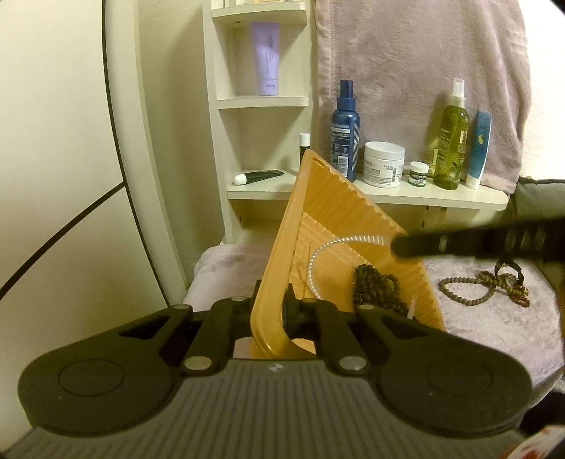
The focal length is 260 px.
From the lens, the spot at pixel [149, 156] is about 41.6 centimetres away.
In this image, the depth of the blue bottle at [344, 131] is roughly 33.7 centimetres.
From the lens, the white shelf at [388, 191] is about 35.4 centimetres away.
